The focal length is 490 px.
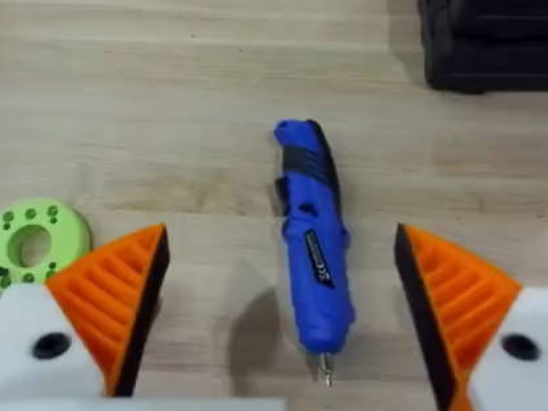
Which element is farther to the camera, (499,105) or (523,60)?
(499,105)

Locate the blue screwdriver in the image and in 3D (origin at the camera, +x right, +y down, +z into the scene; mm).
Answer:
[311, 268], at (30, 49, 382)

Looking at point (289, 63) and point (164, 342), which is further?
point (289, 63)

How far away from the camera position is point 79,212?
0.445 meters

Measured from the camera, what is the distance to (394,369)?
0.397 metres

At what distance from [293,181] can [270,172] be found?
4.6 centimetres

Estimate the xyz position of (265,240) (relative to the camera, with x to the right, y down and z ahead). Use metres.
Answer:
(-0.008, 0.031, 0.434)

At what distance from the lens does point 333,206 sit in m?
0.407

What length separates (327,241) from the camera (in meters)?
0.392

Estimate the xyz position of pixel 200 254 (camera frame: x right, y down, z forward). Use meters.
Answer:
(-0.065, 0.044, 0.431)

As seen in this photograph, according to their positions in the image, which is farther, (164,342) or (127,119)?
(127,119)

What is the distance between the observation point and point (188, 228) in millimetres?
439

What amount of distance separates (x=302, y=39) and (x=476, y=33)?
0.170m

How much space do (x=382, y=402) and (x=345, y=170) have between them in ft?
0.667

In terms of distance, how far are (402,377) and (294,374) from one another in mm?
88

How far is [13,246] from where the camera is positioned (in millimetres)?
423

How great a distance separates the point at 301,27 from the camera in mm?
508

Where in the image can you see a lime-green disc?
(33, 241)

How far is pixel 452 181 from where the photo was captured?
1.476ft
